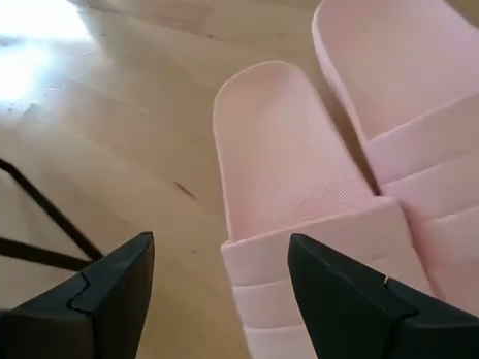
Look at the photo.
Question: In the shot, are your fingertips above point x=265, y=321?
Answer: yes

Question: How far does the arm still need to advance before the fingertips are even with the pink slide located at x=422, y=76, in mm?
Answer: 121 millimeters

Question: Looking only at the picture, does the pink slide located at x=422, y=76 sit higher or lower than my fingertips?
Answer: higher

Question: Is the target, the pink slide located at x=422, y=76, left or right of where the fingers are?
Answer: right

